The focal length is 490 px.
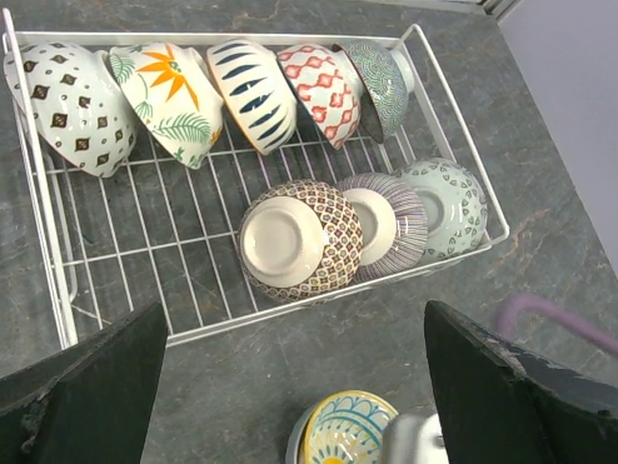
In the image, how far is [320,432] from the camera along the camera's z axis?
1.394 ft

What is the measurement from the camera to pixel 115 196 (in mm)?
470

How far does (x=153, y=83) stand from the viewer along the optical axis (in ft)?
1.247

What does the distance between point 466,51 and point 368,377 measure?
56.2cm

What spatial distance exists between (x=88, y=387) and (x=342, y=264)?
12.60 inches

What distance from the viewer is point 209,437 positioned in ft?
1.385

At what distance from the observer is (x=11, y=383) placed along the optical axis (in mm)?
86

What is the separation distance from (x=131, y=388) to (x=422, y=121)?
0.639 m

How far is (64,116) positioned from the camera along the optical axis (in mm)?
347

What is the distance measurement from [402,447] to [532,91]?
819 millimetres

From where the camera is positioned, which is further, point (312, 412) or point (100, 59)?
point (312, 412)

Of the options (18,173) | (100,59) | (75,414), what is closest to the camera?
(75,414)

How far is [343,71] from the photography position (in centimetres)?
47.3

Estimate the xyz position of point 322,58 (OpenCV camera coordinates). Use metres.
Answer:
(0.012, -0.165, 0.468)

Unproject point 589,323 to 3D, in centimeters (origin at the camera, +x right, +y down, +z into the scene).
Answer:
(39.2, 12.8, 67.8)

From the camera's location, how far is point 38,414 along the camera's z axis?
0.074m

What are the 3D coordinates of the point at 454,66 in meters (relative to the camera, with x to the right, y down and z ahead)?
(0.227, -0.257, 0.770)

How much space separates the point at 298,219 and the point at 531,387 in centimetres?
30.8

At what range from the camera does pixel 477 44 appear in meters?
0.818

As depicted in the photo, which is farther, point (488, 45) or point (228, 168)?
point (488, 45)

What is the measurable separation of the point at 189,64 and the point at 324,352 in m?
0.300

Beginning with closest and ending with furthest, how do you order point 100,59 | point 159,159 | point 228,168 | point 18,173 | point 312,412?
1. point 100,59
2. point 312,412
3. point 18,173
4. point 159,159
5. point 228,168

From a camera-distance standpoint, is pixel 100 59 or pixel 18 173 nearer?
pixel 100 59
